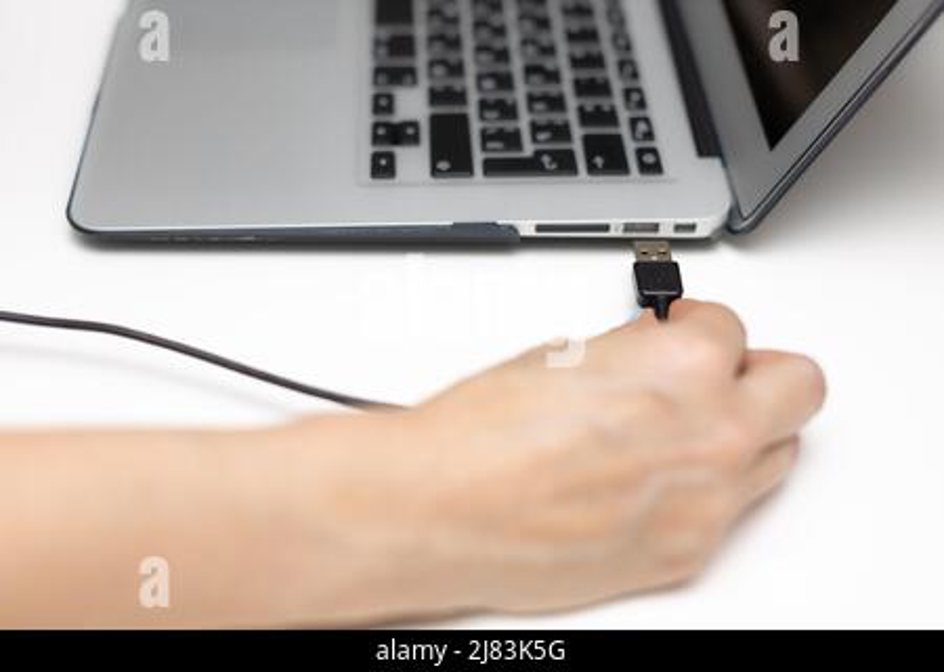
The black usb connector has a depth from the camera of 514 mm.
The camera depth at the point at column 770, row 494 is 470 mm.
The picture puts the point at column 384, row 47 at a depth of 587 mm.
The distance from the camera to the point at column 796, row 538 is 461 mm.
